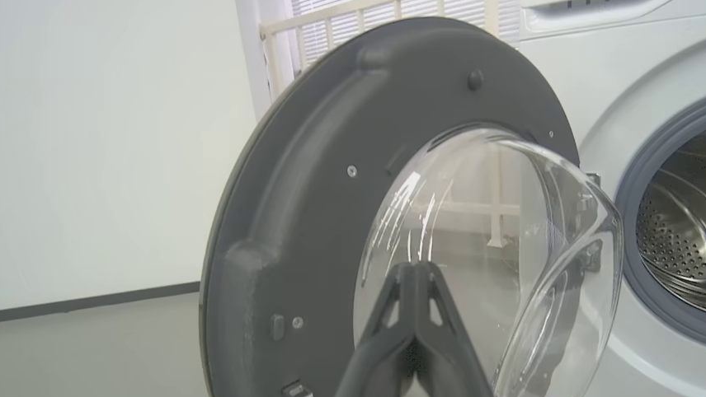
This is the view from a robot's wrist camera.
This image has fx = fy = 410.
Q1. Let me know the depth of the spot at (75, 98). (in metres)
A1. 1.202 meters

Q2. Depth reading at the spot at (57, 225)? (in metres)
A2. 1.200 meters

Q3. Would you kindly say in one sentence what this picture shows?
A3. The picture shows a robot gripper in front of the open door of a white front-loading washing machine.

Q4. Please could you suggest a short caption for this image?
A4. Gripper facing an open washer door

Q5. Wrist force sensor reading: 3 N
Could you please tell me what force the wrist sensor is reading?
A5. The wrist force sensor is reading 3 N.

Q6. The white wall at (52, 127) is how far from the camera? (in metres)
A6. 1.179 meters

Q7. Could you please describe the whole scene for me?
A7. A front-loading washing machine stands on the right with its round door swung wide open, showing a grey inner frame and a clear, bulging window. Part of the perforated metal drum is visible at the right edge, and a dark gripper reaches up from the bottom of the view. Behind the door are a pale wall with a dark strip along its base, a light-coloured railing and window blinds.

